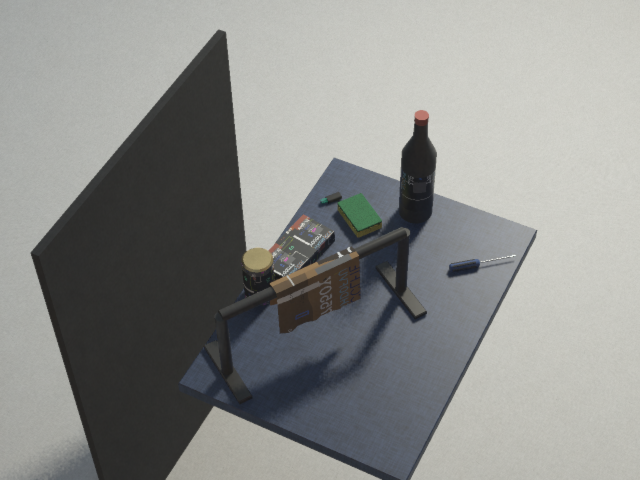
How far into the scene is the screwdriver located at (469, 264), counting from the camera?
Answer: Somewhere near 2.72 meters.
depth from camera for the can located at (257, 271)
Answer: It's 2.59 meters away.
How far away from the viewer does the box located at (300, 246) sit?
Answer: That's 2.74 meters.
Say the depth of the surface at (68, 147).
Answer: Estimated at 4.30 meters.
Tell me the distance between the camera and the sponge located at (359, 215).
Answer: It's 2.81 meters away.
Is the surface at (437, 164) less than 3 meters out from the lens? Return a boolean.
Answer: false
